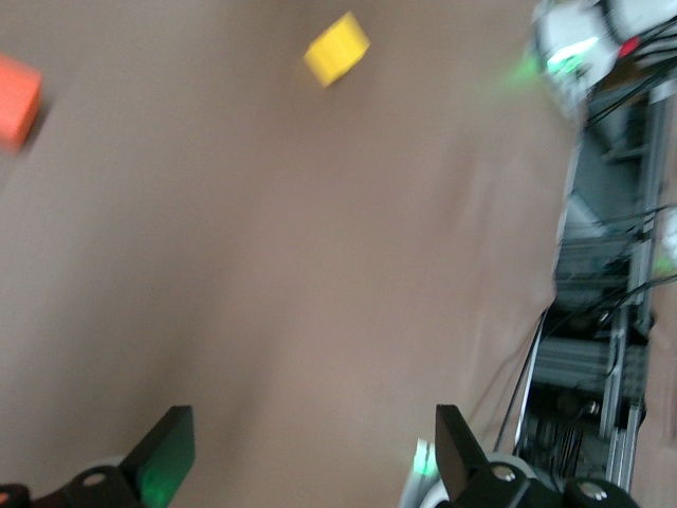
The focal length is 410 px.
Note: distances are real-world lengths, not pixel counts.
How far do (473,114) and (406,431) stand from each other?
560 millimetres

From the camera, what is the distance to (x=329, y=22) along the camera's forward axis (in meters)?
0.56

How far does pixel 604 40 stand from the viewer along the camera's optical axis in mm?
883

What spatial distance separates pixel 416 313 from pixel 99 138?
0.47m

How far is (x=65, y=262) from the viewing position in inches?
14.64

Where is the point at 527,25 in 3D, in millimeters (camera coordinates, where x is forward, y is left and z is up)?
(884, -404, 506)

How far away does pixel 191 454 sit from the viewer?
15.0 centimetres

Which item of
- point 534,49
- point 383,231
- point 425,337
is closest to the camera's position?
point 383,231

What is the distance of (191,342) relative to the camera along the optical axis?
43.4 centimetres

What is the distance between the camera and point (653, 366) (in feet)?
2.60

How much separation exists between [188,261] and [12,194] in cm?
16.0

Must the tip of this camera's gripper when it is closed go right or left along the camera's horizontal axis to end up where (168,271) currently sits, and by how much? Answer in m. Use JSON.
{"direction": "left", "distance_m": 0.169}

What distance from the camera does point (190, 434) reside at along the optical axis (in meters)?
0.15

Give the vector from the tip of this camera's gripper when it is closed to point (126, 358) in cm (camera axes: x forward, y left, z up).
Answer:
(23.3, 20.0, -3.5)

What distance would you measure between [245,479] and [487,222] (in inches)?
22.59

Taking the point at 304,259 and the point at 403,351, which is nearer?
the point at 304,259

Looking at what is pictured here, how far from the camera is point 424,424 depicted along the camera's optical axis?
0.63m

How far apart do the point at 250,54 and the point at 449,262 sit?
16.96 inches

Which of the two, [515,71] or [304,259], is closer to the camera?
[304,259]

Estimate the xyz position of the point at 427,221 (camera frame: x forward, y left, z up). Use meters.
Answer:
(0.658, -0.138, 0.059)

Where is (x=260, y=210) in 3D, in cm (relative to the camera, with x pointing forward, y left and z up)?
(48.9, 9.7, 5.8)

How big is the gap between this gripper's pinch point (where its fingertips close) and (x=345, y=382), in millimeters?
396

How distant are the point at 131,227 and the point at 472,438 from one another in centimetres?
38.7

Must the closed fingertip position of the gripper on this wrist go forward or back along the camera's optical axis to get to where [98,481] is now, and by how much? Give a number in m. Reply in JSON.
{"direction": "back", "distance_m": 0.062}

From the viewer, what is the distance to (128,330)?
0.40 metres

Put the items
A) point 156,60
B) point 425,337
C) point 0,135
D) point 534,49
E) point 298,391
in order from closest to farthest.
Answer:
point 0,135 → point 156,60 → point 298,391 → point 425,337 → point 534,49

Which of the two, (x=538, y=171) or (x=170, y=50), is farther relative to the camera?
(x=538, y=171)
